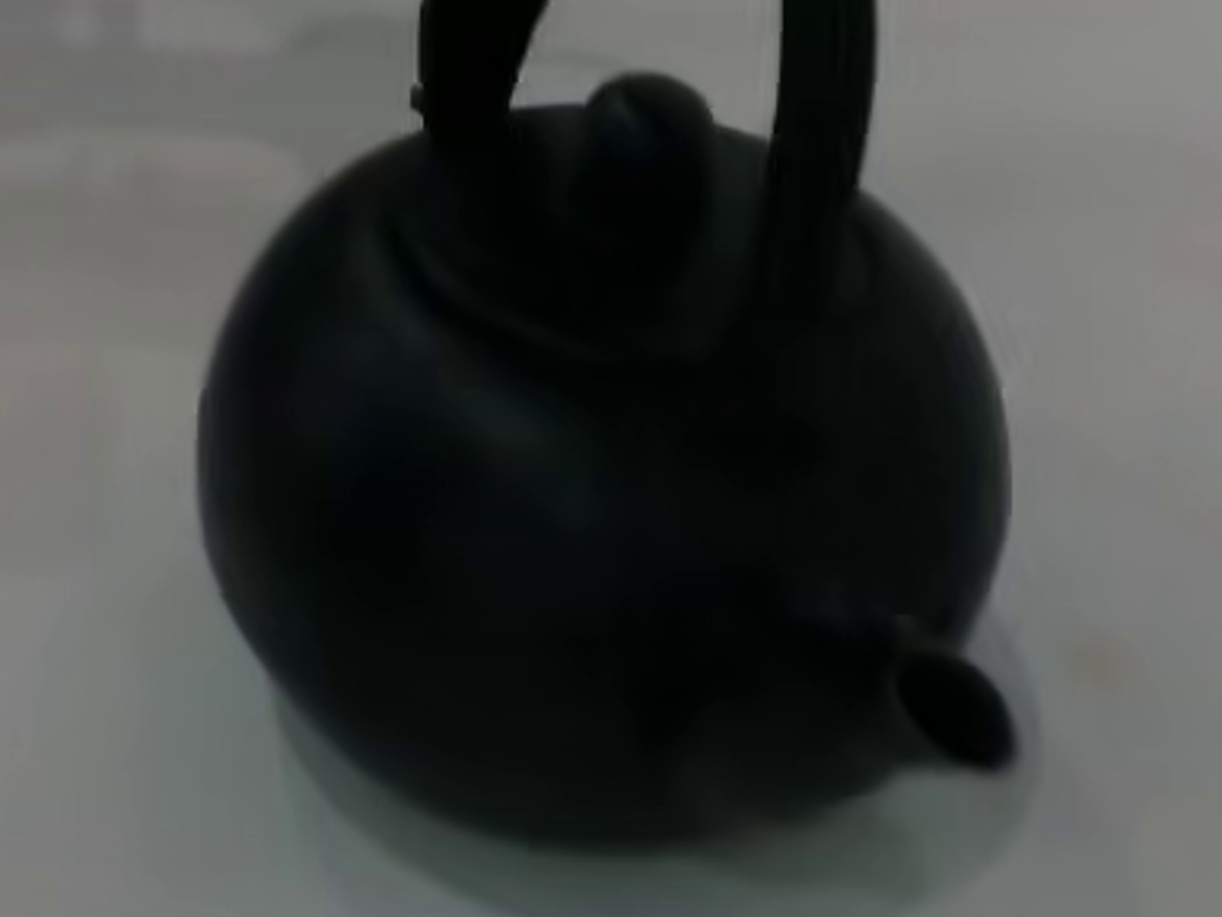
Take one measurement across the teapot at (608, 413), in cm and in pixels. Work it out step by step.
True size: about 12.2 cm
Opposite edges: (201, 419), (999, 409)
Size in the image = sqrt((999 - 201)^2 + (419 - 409)^2) = 798 px
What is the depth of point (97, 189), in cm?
44.8
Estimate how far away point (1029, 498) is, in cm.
40.1
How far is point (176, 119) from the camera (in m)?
0.474
